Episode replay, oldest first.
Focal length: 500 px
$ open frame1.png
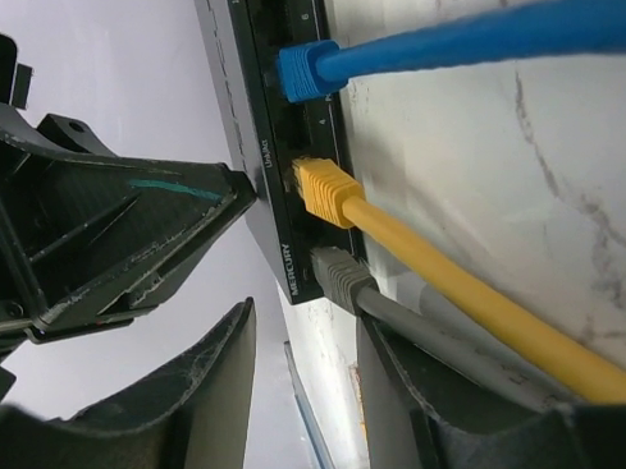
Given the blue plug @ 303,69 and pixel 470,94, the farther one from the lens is the blue plug @ 303,69.
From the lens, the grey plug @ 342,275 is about 13.6cm away.
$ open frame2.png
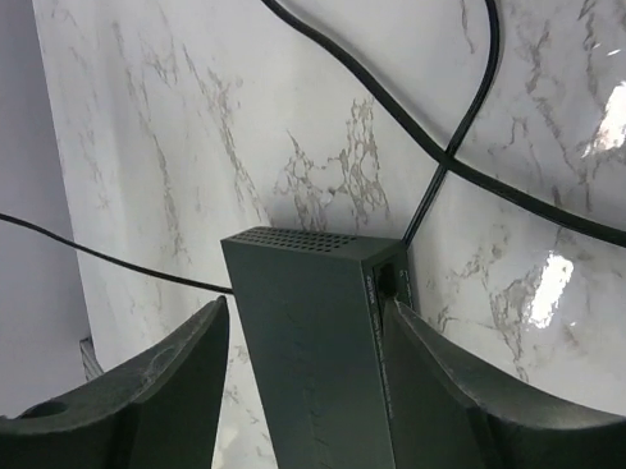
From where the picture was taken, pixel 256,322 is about 25.4cm away.
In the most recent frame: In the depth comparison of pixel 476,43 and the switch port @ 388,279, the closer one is pixel 476,43.
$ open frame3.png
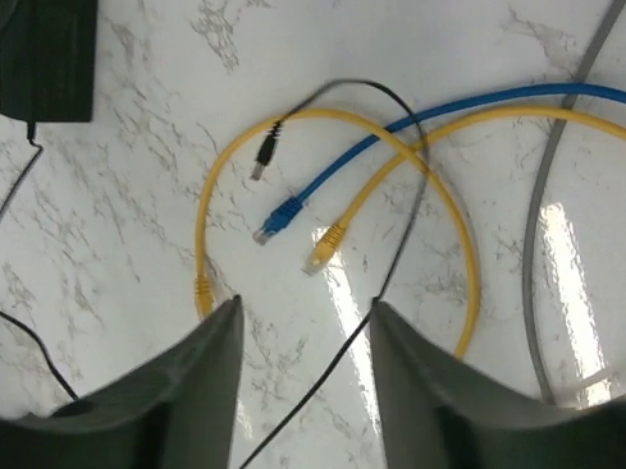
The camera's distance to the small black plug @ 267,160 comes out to 36.5cm.
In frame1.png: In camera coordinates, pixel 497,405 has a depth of 7.3cm.
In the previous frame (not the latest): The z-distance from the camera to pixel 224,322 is 13.6cm.
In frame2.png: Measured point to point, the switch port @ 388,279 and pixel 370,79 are 7.6cm apart.
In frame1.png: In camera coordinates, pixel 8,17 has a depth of 40.0cm.
